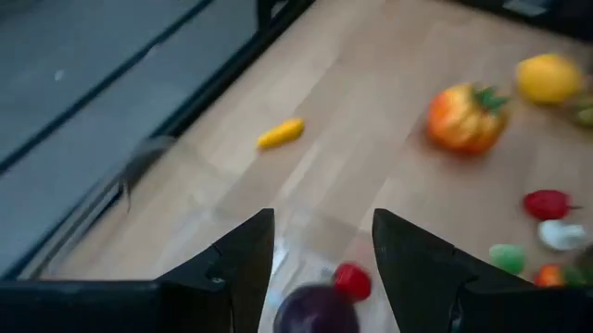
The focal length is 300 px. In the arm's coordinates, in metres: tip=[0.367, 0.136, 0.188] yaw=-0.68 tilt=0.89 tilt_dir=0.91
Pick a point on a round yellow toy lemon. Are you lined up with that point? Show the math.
Round yellow toy lemon: pixel (550, 78)
Spot straight below the gripper: (319, 290)
Error right in the image: about 0.290 m
Error up in the image: about 0.241 m
Image right, in the arm's axes = (cos(yaw), sin(yaw)) = (cos(-0.68), sin(-0.68)) = (0.778, -0.629)
Image up, in the arm's axes = (-sin(yaw), cos(yaw)) = (0.629, 0.778)
Move = error right * image right + error up * image up = 0.290 * (0.778, -0.629) + 0.241 * (0.629, 0.778) = (0.377, 0.005) m
Target = tip + move = (0.367, 0.136) + (0.377, 0.005) = (0.744, 0.141) m
Length of the move = sqrt(0.377^2 + 0.005^2) = 0.377 m
Lined up (within 0.02 m)? 0.377 >= 0.02, so no
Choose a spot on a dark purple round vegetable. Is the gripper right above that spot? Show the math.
Dark purple round vegetable: pixel (316, 311)
Spot straight below the gripper: (319, 290)
Error right in the image: about -0.003 m
Error up in the image: about -0.015 m
Image right, in the arm's axes = (cos(yaw), sin(yaw)) = (cos(-0.68), sin(-0.68)) = (0.778, -0.629)
Image up, in the arm's axes = (-sin(yaw), cos(yaw)) = (0.629, 0.778)
Move = error right * image right + error up * image up = -0.003 * (0.778, -0.629) + (-0.015) * (0.629, 0.778) = (-0.012, -0.010) m
Target = tip + move = (0.367, 0.136) + (-0.012, -0.010) = (0.355, 0.126) m
Length of the move = sqrt((-0.012)^2 + (-0.010)^2) = 0.016 m
Lined up (within 0.02 m)? 0.016 < 0.02, so yes
